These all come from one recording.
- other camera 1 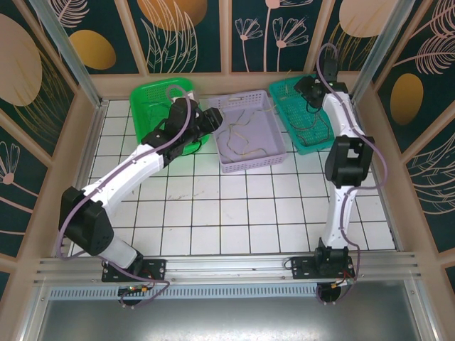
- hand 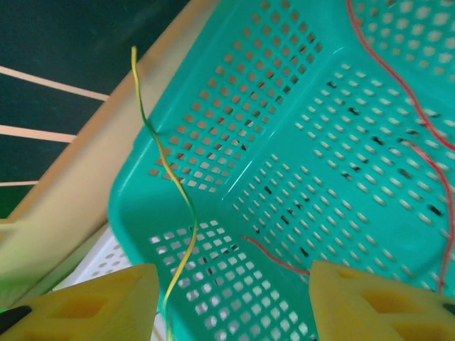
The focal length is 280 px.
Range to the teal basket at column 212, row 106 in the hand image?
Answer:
about 0.22 m
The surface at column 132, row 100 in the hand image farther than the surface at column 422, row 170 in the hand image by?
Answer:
about 0.05 m
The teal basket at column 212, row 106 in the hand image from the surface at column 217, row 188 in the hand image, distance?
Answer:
about 0.09 m
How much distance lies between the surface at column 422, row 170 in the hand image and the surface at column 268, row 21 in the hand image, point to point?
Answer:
about 0.15 m
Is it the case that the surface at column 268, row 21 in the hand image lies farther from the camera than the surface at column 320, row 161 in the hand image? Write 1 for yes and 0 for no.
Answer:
0
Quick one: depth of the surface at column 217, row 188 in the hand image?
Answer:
about 0.28 m
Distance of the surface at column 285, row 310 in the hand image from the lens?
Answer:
about 0.22 m
